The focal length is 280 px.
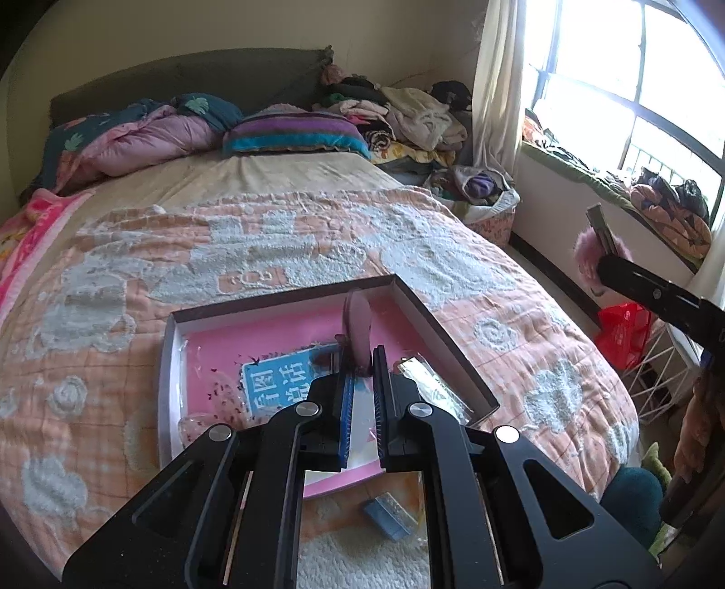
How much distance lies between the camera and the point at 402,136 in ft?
4.94

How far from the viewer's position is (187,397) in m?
0.23

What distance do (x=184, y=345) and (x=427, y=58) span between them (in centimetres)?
255.7

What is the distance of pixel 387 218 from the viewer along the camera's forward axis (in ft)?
2.03

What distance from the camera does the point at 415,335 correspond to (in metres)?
0.34

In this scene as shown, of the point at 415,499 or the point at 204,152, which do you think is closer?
the point at 415,499

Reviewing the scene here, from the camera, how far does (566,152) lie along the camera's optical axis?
127.6 cm

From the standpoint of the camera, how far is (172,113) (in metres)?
0.82

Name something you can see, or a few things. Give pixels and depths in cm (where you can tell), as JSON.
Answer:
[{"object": "clear packet", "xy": [423, 378]}, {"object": "brown hair clip", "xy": [356, 324]}, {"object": "blue card", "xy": [283, 376], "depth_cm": 27.3}, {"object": "shallow pink-lined box", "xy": [421, 306], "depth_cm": 34.1}]

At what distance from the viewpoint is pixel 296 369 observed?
0.925 ft

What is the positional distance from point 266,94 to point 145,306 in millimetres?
1757

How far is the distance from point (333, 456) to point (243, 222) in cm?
54.1

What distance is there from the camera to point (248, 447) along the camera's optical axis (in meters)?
0.07

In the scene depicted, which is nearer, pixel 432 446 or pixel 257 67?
pixel 432 446

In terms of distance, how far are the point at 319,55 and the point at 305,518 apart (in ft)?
7.38

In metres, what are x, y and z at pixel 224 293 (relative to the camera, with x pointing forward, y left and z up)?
(0.363, 0.195, -0.007)

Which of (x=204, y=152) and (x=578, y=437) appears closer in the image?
(x=578, y=437)

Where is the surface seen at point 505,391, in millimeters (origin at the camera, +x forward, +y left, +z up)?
(291, -174, -124)
